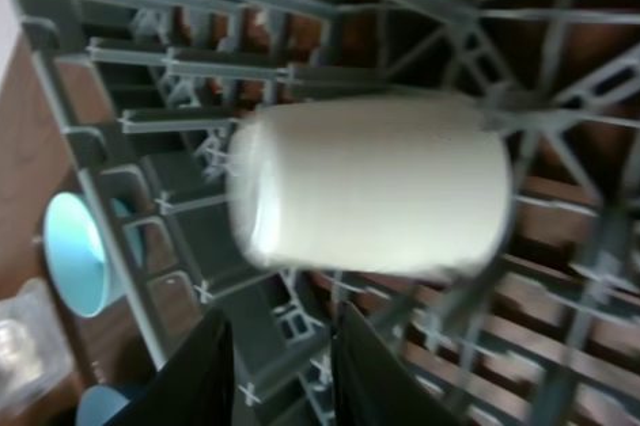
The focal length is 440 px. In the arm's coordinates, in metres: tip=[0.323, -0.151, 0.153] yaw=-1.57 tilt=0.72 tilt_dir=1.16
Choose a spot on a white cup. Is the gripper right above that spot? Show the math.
White cup: pixel (372, 182)
Going straight down, the gripper lands at: (416, 250)
Offset right in the picture ~ -0.012 m
Offset up in the picture ~ 0.025 m
Picture right, in the arm's axes = (cos(yaw), sin(yaw)) = (cos(-1.57), sin(-1.57)) = (0.001, -1.000)
Picture up, in the arm's axes = (-sin(yaw), cos(yaw)) = (1.000, 0.001)
Move = offset right * picture right + offset up * picture up = -0.012 * (0.001, -1.000) + 0.025 * (1.000, 0.001) = (0.025, 0.012) m
Goal = tip + move = (0.323, -0.151) + (0.025, 0.012) = (0.348, -0.139) m
Length of the move = sqrt(0.025**2 + 0.012**2) = 0.028 m
Lined up (within 0.02 m)? 0.028 >= 0.02, so no
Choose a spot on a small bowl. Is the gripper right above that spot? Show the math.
Small bowl: pixel (75, 257)
Going straight down, the gripper lands at: (416, 250)
Offset right in the picture ~ -0.388 m
Offset up in the picture ~ -0.106 m
Picture right, in the arm's axes = (cos(yaw), sin(yaw)) = (cos(-1.57), sin(-1.57)) = (0.001, -1.000)
Picture up, in the arm's axes = (-sin(yaw), cos(yaw)) = (1.000, 0.001)
Move = offset right * picture right + offset up * picture up = -0.388 * (0.001, -1.000) + (-0.106) * (1.000, 0.001) = (-0.106, 0.388) m
Goal = tip + move = (0.323, -0.151) + (-0.106, 0.388) = (0.217, 0.237) m
Length of the move = sqrt((-0.106)**2 + 0.388**2) = 0.402 m
Lined up (within 0.02 m)? 0.402 >= 0.02, so no
